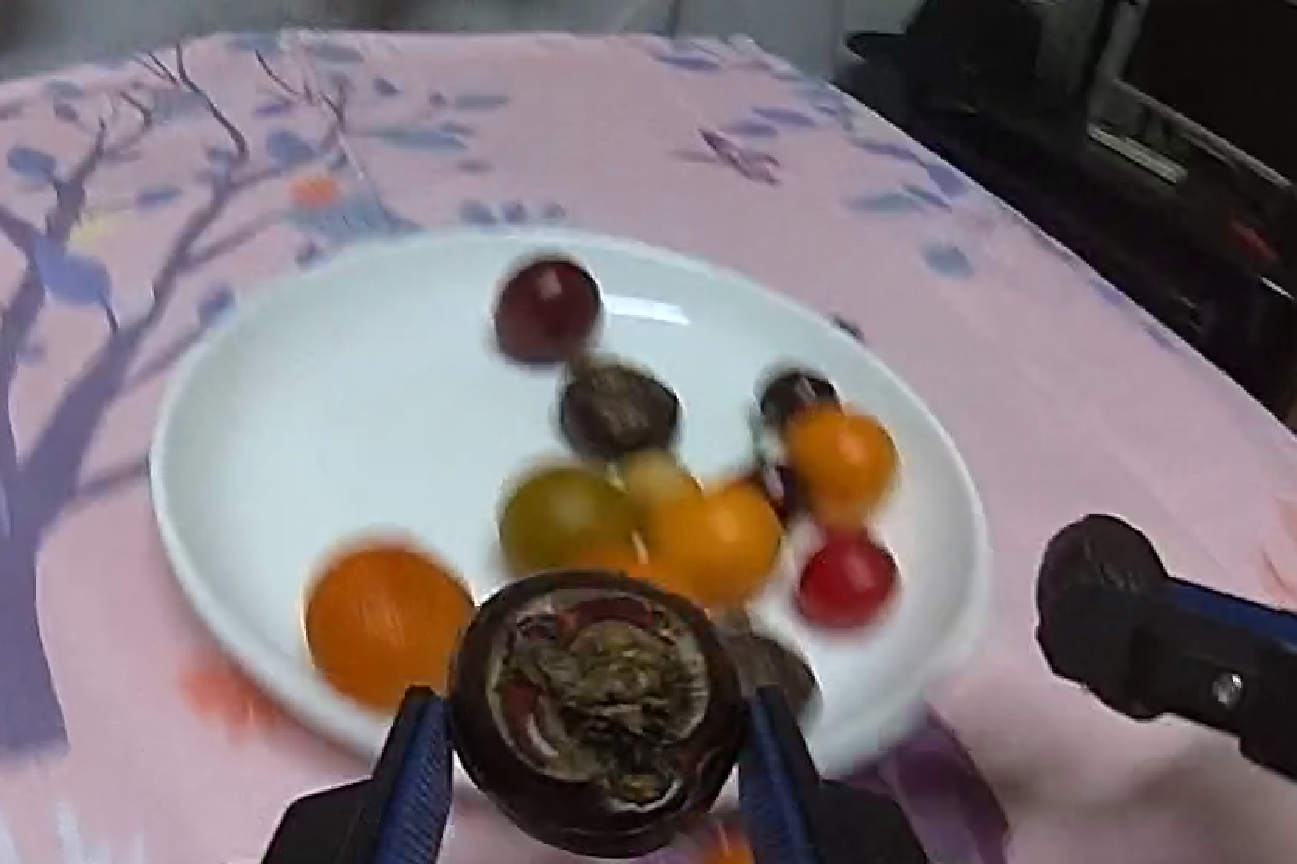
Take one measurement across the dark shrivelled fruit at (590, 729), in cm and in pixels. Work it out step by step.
Physical span ≈ 3.5 cm
Endpoints: (551, 846), (640, 580)
Span in the image = √((640 − 551)² + (846 − 580)²) = 280 px
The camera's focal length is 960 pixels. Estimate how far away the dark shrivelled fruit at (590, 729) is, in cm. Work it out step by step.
Depth = focal length × physical span ÷ span in the image = 960 × 3.5 ÷ 280 = 12.0 cm
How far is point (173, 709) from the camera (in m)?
0.223
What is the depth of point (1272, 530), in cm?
34.9
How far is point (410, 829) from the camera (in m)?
0.096
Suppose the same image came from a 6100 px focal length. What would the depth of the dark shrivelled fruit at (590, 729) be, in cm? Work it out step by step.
Depth = focal length × physical span ÷ span in the image = 6100 × 3.5 ÷ 280 = 76.2 cm
